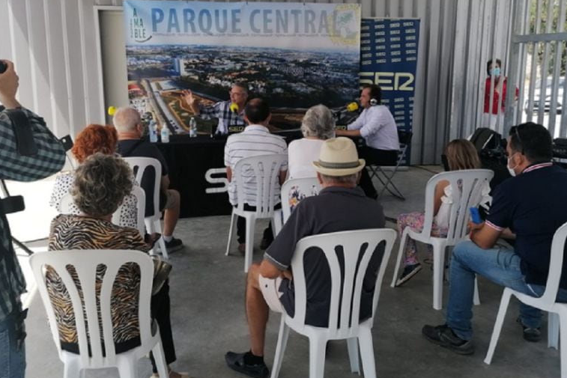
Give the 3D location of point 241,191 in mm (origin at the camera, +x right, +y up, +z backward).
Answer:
(-312, -23, -4386)

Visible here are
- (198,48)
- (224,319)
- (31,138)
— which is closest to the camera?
(31,138)

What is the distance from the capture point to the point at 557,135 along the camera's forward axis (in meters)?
6.59

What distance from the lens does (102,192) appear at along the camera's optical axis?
2079mm

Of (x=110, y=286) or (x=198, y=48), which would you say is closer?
(x=110, y=286)

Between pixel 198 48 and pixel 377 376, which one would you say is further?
pixel 198 48

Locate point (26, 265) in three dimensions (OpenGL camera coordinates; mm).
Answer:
(-1994, -593, -4565)

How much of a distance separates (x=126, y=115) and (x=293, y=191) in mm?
1515

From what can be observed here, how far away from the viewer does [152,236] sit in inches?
99.6

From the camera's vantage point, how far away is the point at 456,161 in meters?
3.84

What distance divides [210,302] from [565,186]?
2.17 m

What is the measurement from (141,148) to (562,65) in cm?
506

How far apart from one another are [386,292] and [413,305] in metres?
0.27

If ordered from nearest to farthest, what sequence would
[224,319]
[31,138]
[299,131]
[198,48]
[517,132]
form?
[31,138] < [517,132] < [224,319] < [299,131] < [198,48]

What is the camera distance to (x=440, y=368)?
9.61 feet

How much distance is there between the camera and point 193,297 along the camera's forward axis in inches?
151

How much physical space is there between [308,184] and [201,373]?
4.28 feet

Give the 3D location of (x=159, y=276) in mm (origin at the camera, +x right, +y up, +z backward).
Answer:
(-490, -345, -2319)

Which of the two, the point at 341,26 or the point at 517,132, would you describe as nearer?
the point at 517,132

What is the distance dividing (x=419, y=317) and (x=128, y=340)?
1977 millimetres

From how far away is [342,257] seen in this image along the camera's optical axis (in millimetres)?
2343

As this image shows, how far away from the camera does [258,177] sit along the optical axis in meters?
4.29

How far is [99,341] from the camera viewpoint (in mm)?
2124
